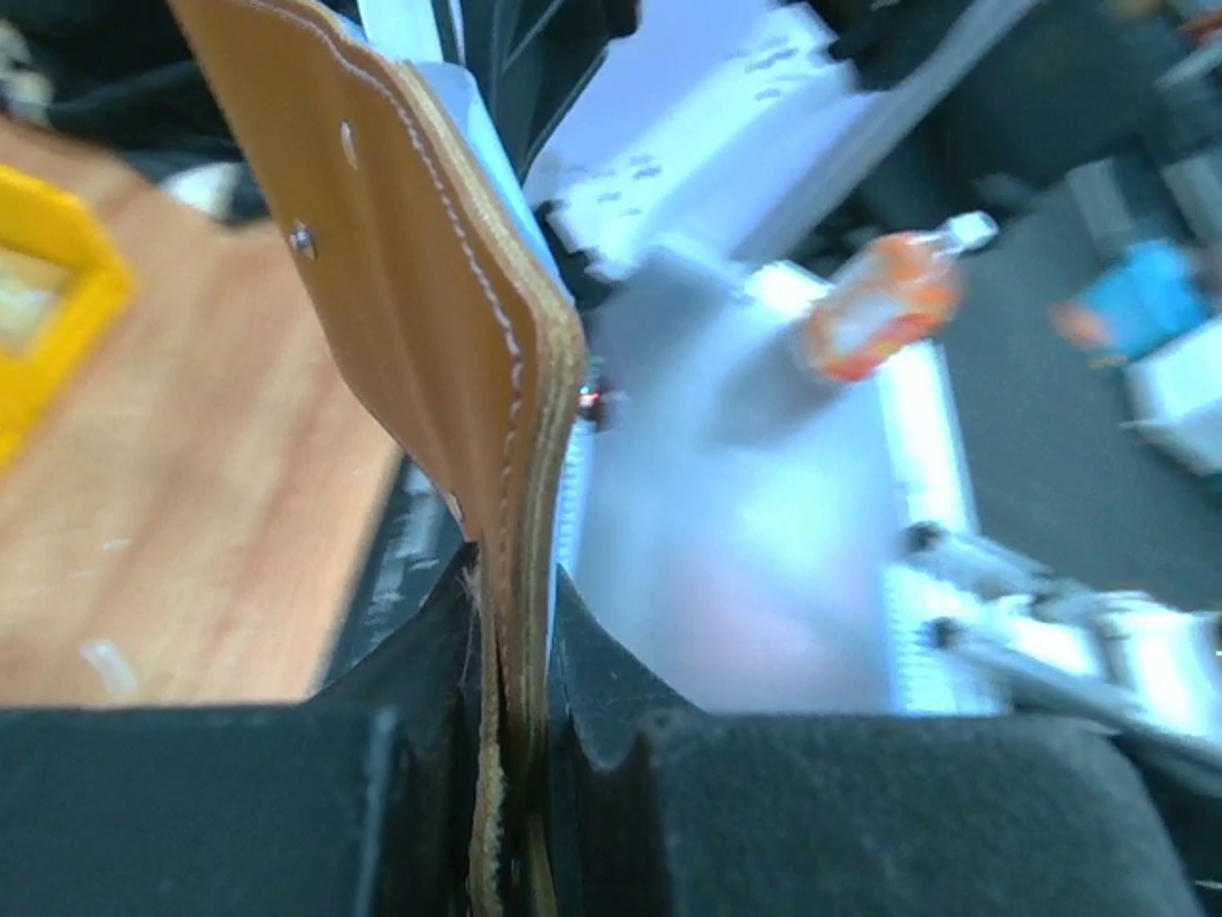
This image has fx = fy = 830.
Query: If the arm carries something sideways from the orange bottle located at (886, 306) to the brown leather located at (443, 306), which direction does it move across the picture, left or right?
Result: left
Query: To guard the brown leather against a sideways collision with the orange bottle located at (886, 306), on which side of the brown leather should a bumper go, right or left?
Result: right
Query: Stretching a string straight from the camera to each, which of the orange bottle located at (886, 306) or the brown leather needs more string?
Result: the orange bottle
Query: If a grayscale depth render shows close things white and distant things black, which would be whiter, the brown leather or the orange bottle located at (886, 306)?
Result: the brown leather
